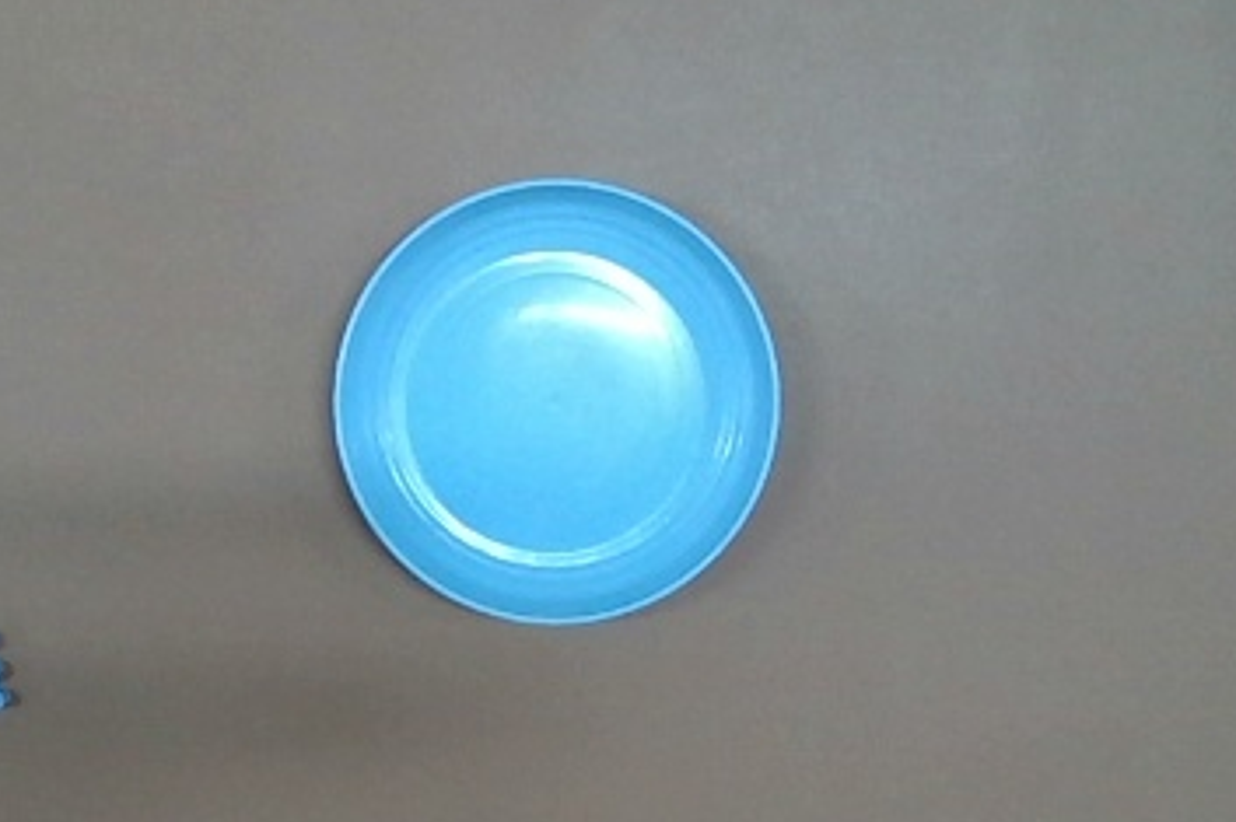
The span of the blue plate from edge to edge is 19.6 cm.
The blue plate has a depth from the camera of 61.8 cm.
